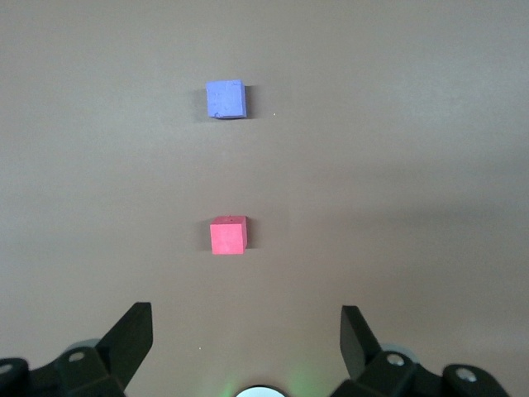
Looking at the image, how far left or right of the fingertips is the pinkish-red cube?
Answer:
left by 2.4 inches
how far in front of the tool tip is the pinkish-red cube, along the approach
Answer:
about 16.8 inches
